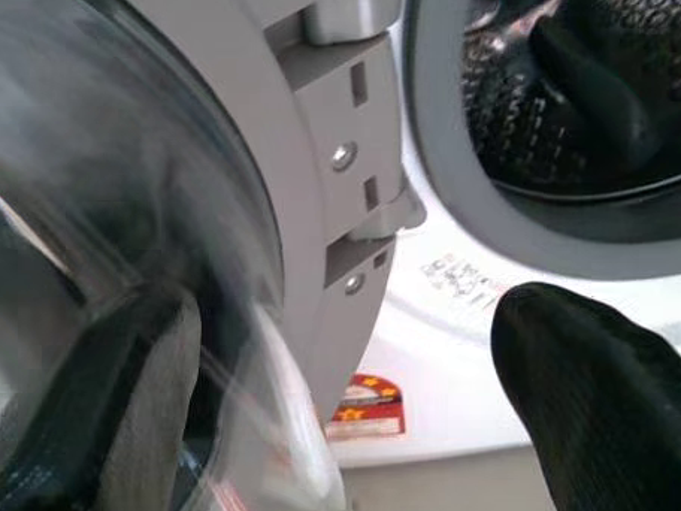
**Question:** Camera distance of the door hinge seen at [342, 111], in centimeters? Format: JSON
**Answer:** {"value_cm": 22.8}

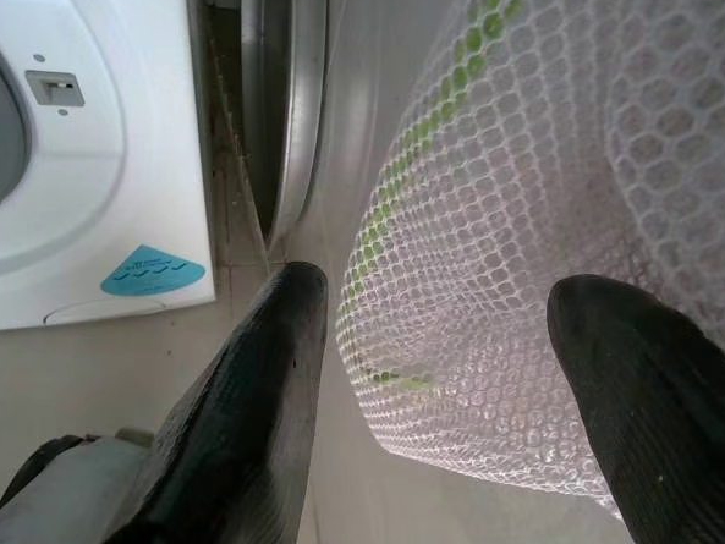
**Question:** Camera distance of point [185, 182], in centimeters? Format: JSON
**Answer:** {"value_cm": 39.3}

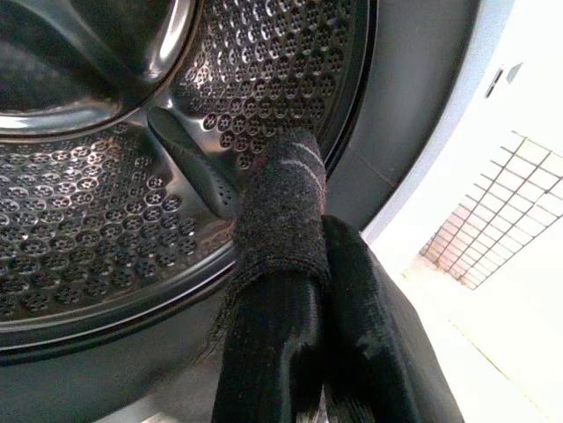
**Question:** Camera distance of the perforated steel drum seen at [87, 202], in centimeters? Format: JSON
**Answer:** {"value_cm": 43.8}

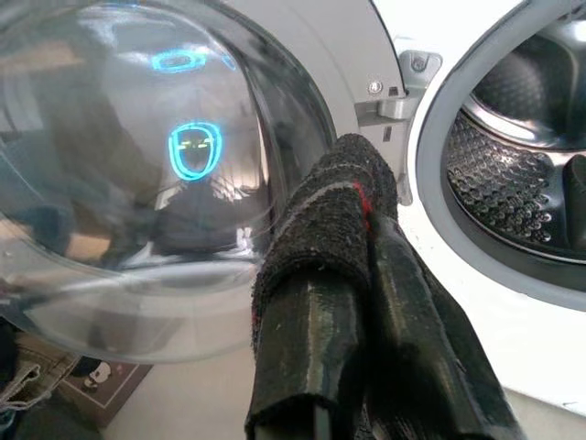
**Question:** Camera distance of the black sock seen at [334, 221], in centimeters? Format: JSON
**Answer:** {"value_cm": 6.3}

